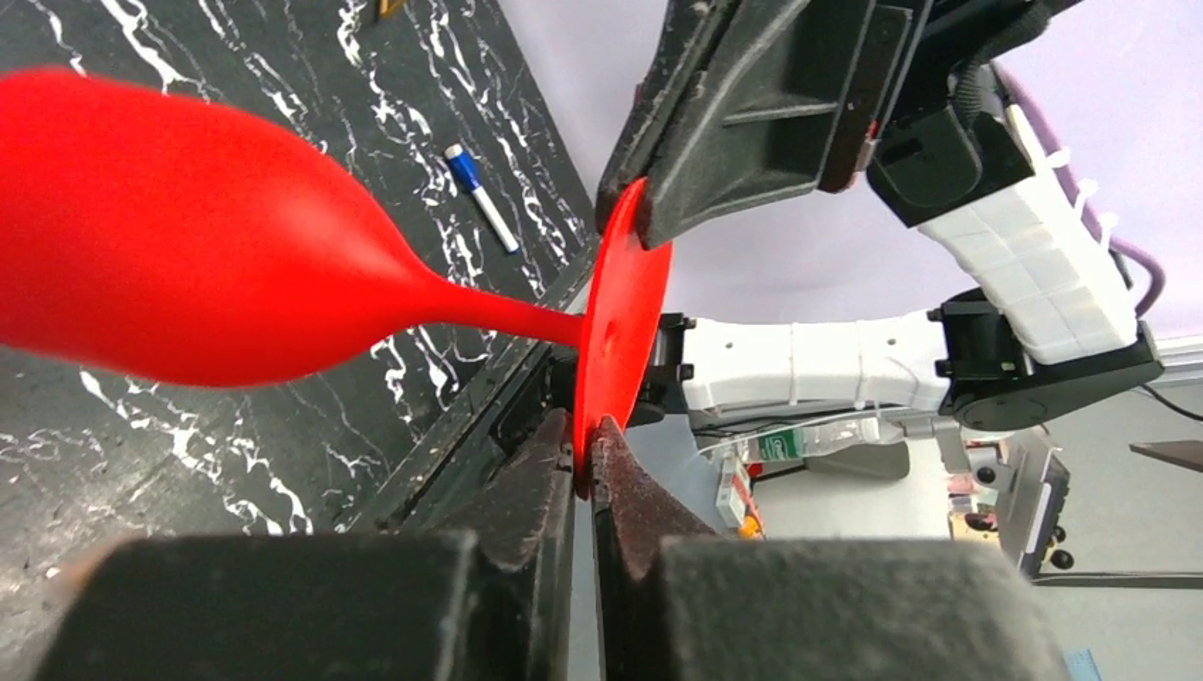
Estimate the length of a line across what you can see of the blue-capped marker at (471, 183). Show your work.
Physical size ≈ 10.7 cm
Edges: (451, 146), (510, 253)
Size in pixels = √((510 − 451)² + (253 − 146)²) = 122 px
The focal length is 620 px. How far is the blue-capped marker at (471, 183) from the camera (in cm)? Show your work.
Depth = focal length × physical size ÷ size in pixels = 620 × 10.7 ÷ 122 = 54.4 cm
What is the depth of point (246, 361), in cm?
13.0
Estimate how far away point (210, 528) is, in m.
0.317
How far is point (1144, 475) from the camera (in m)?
2.423
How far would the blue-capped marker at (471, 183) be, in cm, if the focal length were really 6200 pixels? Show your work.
Depth = focal length × physical size ÷ size in pixels = 6200 × 10.7 ÷ 122 = 543.8 cm
